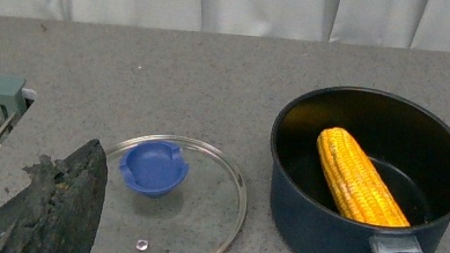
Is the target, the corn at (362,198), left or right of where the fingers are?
Right
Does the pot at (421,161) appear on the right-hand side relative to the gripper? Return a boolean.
True
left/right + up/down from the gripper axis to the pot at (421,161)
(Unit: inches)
Right 6.1 inches / down 9.2 inches
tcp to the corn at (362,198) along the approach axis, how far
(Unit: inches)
About 7.9 inches
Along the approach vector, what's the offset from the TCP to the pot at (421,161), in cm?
About 26.9 centimetres
